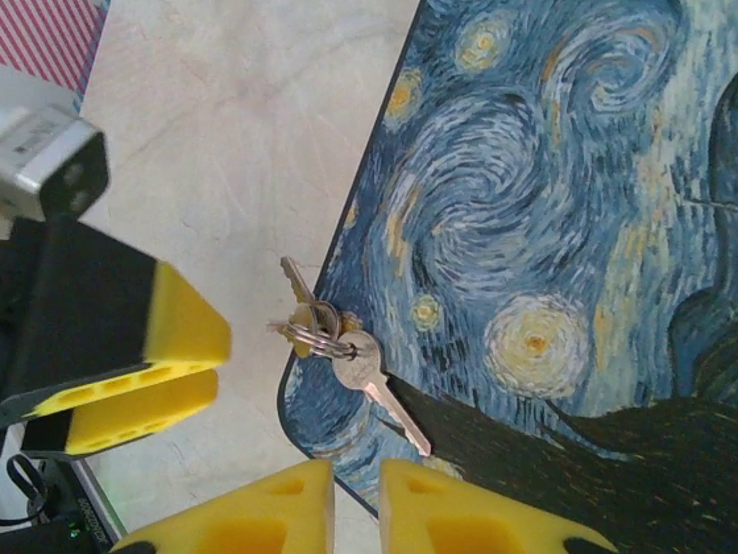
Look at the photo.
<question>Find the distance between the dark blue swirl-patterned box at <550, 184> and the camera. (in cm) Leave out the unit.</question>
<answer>11.8</answer>
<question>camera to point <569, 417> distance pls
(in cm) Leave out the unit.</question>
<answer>11.0</answer>
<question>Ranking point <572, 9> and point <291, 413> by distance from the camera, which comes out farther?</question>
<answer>point <291, 413></answer>
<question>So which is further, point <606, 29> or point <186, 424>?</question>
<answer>point <186, 424></answer>
